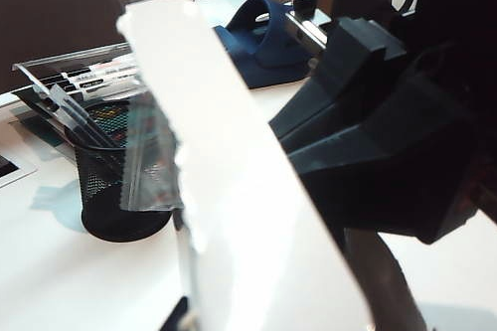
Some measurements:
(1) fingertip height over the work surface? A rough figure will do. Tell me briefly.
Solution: I'd estimate 21 centimetres.
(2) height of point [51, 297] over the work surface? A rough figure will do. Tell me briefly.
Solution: Its height is 0 centimetres.
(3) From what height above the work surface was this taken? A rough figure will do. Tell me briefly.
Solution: The camera is at 30 centimetres.
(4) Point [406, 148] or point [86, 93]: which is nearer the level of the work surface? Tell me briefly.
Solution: It's point [86, 93].
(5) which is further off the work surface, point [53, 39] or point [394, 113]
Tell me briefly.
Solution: It's point [394, 113].
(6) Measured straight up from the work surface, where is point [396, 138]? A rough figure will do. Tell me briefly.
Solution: It's 23 centimetres up.
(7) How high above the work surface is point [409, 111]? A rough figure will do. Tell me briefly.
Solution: It's 23 centimetres up.
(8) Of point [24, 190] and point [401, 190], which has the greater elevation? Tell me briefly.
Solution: Point [401, 190] is higher.
